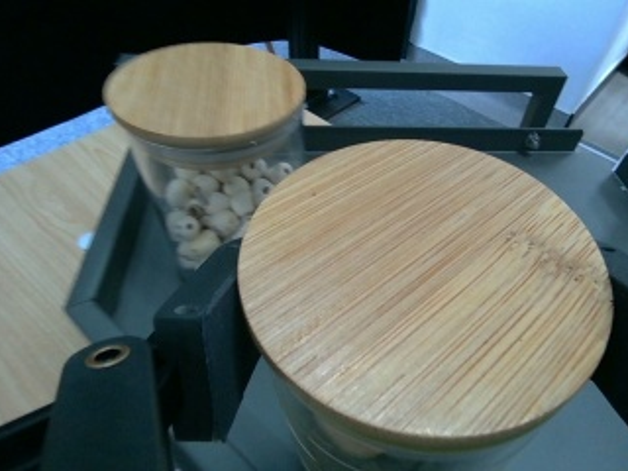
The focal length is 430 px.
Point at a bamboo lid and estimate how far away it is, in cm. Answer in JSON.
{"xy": [420, 295], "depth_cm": 6.2}
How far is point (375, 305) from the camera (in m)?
0.060
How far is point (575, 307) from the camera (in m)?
0.062
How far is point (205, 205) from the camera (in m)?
0.155
